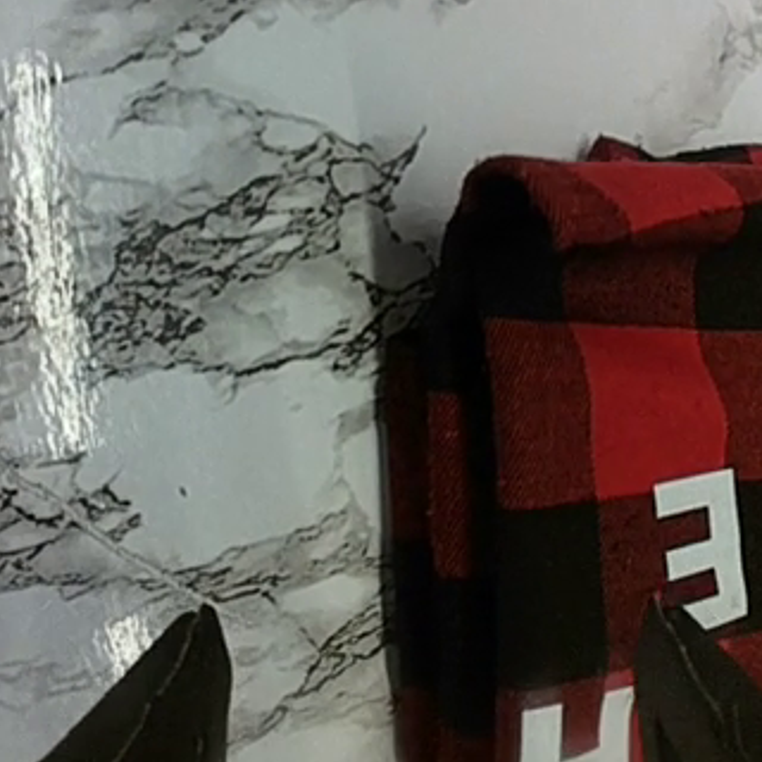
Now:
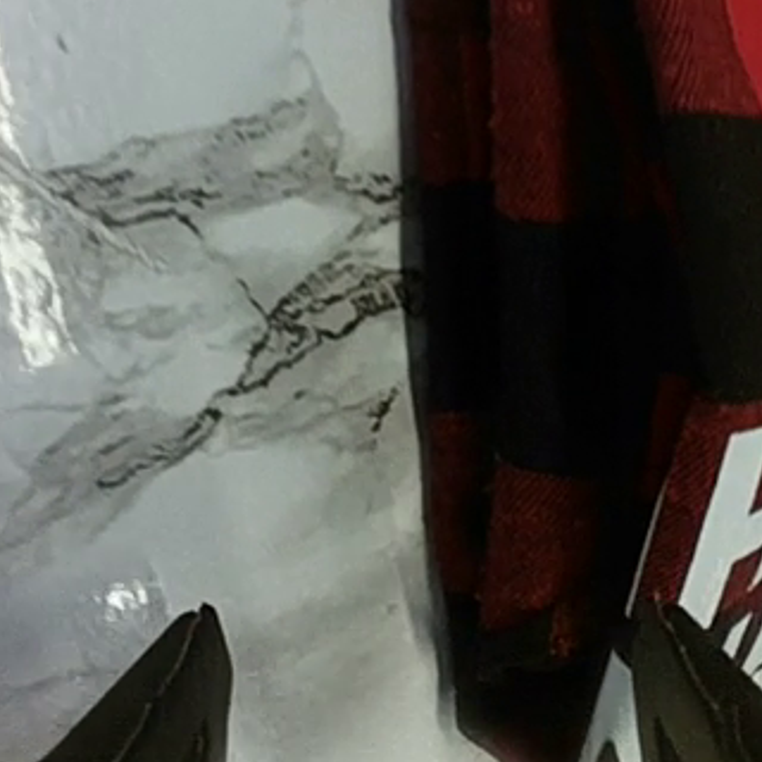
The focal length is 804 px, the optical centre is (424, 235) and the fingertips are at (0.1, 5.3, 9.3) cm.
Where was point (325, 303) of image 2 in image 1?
[358, 637]
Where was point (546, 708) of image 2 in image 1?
out of view
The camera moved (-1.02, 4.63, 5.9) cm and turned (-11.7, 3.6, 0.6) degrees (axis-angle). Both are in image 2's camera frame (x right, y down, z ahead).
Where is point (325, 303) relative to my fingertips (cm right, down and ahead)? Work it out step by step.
Match in image 1: (358, 637)
Lens distortion: too large to triangulate
Depth ~ 12.4 cm
Right of the camera = (x - centre x) * depth / focal length = (325 - 424) * 12.4 / 804 = -1.5 cm
Down from the camera = (y - centre y) * depth / focal length = (303 - 235) * 12.4 / 804 = 1.0 cm
From the fingertips = (right, down, depth) - fingertips = (-1.5, 1.0, 12.4) - (0.1, 5.3, 9.3) = (-1.6, -4.3, 3.1) cm
Between the fingers? no
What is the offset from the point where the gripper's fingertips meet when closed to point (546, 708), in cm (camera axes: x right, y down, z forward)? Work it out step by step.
Match in image 1: out of view, so can't triangulate
Depth ~ 12.8 cm
Right of the camera ~ 2.2 cm
Down from the camera ~ 8.6 cm
From the fingertips = (right, down, depth) - fingertips = (2.2, 8.6, 12.8) - (0.1, 5.3, 9.3) = (2.1, 3.3, 3.5) cm
Between the fingers? no
